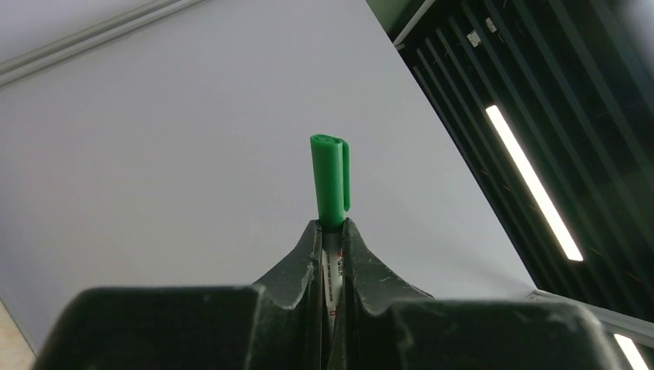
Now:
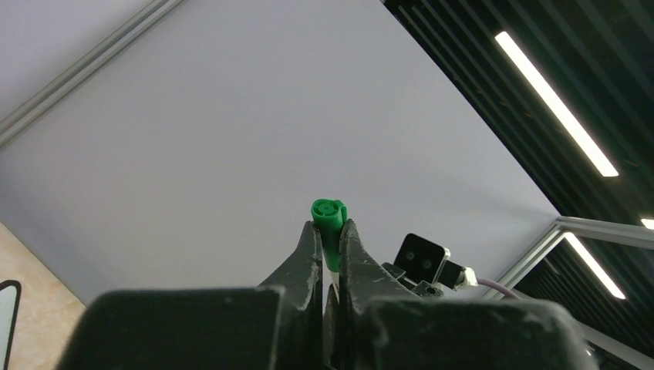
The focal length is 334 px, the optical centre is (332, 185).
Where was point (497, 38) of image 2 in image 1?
[487, 110]
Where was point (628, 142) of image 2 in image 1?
[595, 231]
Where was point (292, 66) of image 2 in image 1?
[296, 88]
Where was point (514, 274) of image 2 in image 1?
hidden
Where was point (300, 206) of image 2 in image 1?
[276, 231]
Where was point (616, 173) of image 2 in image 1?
[581, 258]
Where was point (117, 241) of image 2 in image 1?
[62, 233]
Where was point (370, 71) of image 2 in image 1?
[373, 109]
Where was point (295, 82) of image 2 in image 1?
[296, 104]
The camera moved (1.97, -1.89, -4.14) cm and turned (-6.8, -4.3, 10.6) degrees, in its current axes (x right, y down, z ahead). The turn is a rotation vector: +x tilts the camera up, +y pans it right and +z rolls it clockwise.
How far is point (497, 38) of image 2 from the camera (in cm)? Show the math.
Match in image 1: (487, 110)
Lens distortion: small
Corrected for the turn = (487, 110) rotated by (6.8, 4.3, -10.6) degrees = (504, 31)
Disparity in x = 504 − 497 = 7 px, too small to triangulate
Estimated depth ≈ 207.2 cm
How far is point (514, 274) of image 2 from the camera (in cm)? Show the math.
Match in image 1: hidden, so can't triangulate
Estimated depth ≈ 82.5 cm
